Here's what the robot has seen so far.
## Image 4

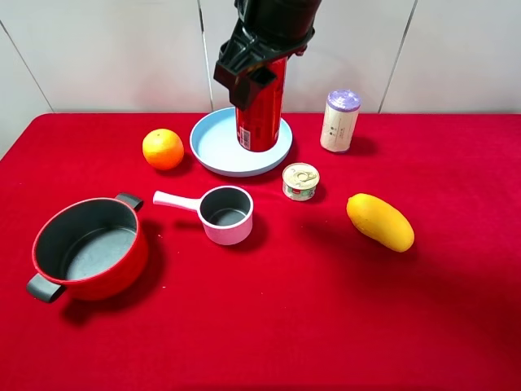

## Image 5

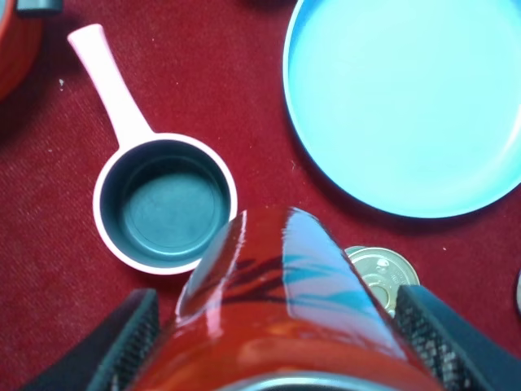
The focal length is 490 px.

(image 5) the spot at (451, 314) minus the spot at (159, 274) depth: -10.0 in
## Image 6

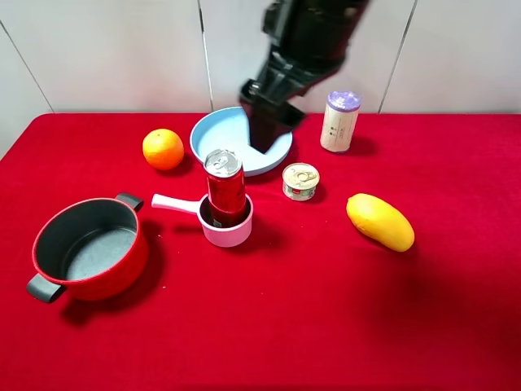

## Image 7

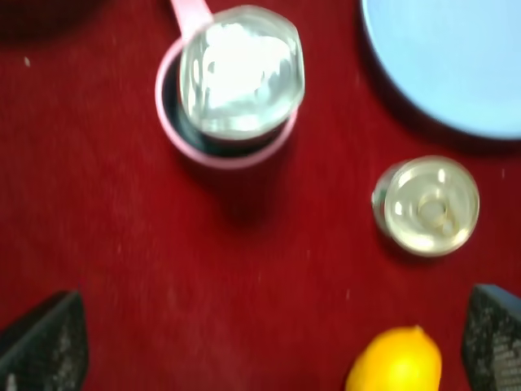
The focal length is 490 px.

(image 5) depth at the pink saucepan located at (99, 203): 11.7 in
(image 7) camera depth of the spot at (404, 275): 14.7 in
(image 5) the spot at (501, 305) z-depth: 15.4 in
